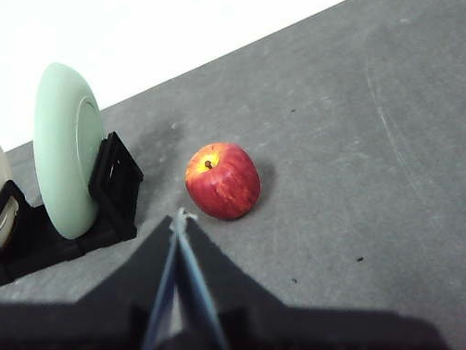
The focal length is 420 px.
Operator: How far must I push the gripper forward so the fingertips line up with the apple? Round it. Say it as you would aloud.
Robot: Nine inches
Operator: Estimate the straight-line distance from the gripper tips to the plate at (69, 128). Round it. Say it as you would aloud.
Robot: Twelve inches
Operator: If the gripper were to line up with the apple, would it shift left or right?
Robot: Right
